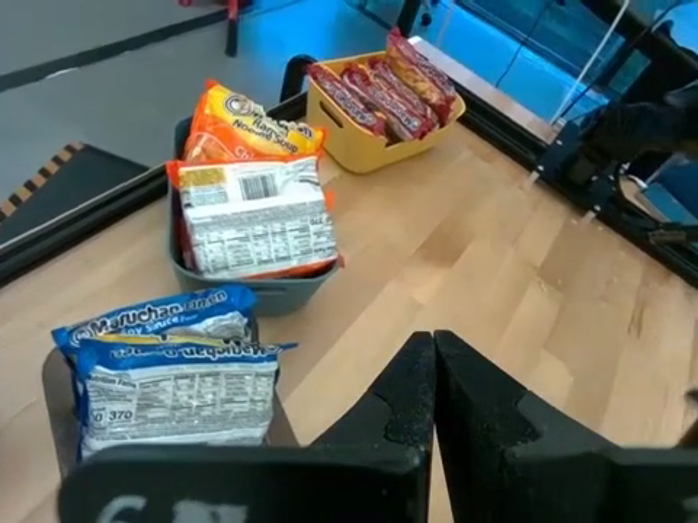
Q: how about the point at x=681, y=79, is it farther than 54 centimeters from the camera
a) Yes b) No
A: a) Yes
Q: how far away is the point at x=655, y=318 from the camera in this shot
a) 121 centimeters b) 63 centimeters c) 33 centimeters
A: b) 63 centimeters
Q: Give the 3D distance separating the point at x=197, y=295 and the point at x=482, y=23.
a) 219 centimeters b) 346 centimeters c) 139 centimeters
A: b) 346 centimeters
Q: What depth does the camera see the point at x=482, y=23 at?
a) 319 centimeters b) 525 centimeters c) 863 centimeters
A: a) 319 centimeters
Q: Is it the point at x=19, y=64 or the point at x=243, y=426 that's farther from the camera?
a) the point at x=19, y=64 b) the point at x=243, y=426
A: a) the point at x=19, y=64
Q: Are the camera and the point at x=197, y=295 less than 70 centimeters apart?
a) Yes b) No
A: a) Yes
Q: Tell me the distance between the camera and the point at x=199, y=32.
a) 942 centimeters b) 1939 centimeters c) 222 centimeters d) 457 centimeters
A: c) 222 centimeters
